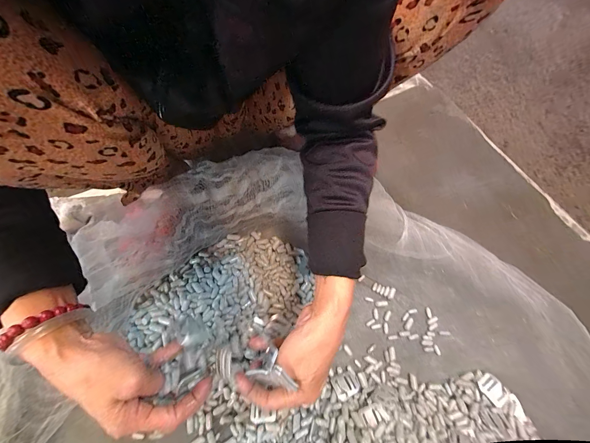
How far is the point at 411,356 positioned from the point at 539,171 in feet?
2.36

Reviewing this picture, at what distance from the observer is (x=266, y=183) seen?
39.1 centimetres

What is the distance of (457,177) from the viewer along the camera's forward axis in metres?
0.56

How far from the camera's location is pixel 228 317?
0.37 metres

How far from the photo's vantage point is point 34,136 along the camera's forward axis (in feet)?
0.50

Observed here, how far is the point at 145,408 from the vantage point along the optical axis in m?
0.23

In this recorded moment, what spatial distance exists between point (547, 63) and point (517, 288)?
105.2cm

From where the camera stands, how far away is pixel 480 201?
0.54 meters

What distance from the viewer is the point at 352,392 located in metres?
0.37

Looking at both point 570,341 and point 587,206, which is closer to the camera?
point 570,341

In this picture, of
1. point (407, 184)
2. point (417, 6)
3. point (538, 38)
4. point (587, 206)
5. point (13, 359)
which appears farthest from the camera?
point (538, 38)

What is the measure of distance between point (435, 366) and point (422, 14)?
44.7 centimetres

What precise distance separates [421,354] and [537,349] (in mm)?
166

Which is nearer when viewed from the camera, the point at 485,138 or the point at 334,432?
the point at 334,432

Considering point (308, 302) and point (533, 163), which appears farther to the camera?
point (533, 163)

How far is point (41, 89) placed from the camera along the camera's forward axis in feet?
0.47

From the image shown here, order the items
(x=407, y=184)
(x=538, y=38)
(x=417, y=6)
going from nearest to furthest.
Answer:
1. (x=417, y=6)
2. (x=407, y=184)
3. (x=538, y=38)

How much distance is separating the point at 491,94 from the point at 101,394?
118.4cm

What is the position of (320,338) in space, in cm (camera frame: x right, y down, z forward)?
(2.4, 10.9, 24.7)

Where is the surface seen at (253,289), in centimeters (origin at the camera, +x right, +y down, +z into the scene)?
(-6.3, 10.2, 40.0)

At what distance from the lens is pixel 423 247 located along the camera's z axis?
0.40 metres

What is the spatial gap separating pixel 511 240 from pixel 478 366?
0.841ft

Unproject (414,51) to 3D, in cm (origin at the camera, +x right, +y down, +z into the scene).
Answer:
(11.5, -16.4, 25.4)
